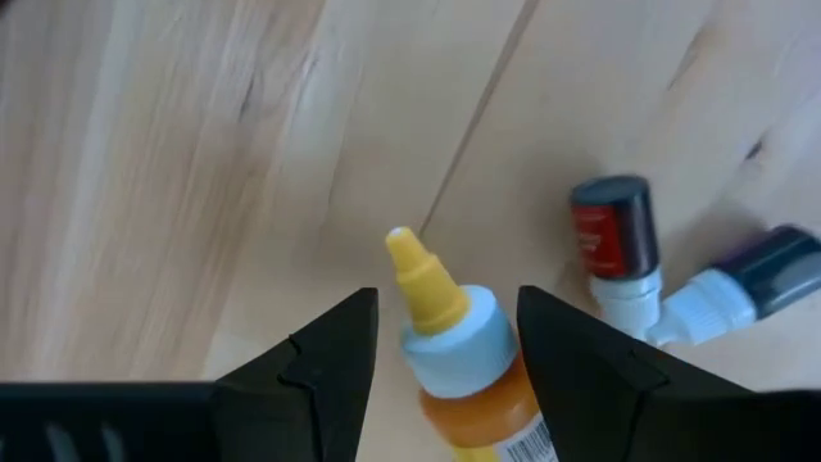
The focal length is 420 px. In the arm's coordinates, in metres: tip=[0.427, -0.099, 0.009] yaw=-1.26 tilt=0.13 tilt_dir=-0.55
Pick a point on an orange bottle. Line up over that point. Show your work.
Orange bottle: pixel (468, 366)
Where the gripper would land: (451, 307)
Error right in the picture ≈ 0.002 m
Error up in the picture ≈ -0.010 m
Picture right, in the arm's axes = (cos(yaw), sin(yaw)) = (cos(-1.26), sin(-1.26)) = (0.306, -0.952)
Picture up, in the arm's axes = (-sin(yaw), cos(yaw)) = (0.952, 0.306)
Move = error right × picture right + error up × picture up = 0.002 × (0.306, -0.952) + (-0.010) × (0.952, 0.306) = (-0.009, -0.005) m
Target = tip + move = (0.427, -0.099) + (-0.009, -0.005) = (0.418, -0.104) m
Length of the move = √((-0.009)² + (-0.005)²) = 0.010 m
Lined up already (within 0.02 m)? 0.010 < 0.02, so yes
